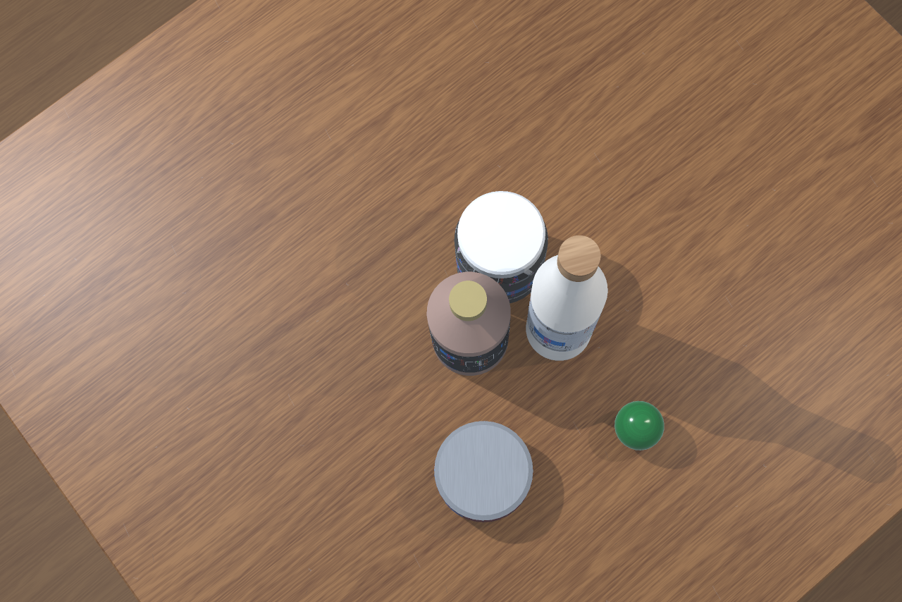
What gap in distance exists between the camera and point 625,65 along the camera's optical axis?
1.073 metres

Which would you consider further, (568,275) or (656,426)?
(656,426)

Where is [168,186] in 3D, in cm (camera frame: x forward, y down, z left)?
(105.5, -11.0, 27.1)

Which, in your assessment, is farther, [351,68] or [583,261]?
[351,68]

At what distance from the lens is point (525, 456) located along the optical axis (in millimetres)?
946

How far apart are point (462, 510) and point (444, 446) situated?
0.056 meters

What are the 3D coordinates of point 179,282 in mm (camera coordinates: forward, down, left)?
(1031, -17, 254)

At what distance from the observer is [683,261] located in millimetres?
1021

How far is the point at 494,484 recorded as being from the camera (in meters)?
0.941

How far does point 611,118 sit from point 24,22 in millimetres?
1175

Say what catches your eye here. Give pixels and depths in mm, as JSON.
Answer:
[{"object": "jar", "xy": [502, 241], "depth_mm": 931}, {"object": "can", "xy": [483, 471], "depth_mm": 944}]

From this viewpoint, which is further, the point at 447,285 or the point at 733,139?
the point at 733,139

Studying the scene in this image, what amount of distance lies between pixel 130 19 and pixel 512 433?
3.880ft

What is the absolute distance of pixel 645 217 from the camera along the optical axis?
103.3 cm

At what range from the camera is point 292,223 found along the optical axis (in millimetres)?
1042

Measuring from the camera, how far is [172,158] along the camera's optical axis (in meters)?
1.062

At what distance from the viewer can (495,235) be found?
0.932m

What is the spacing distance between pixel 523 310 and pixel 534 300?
141mm
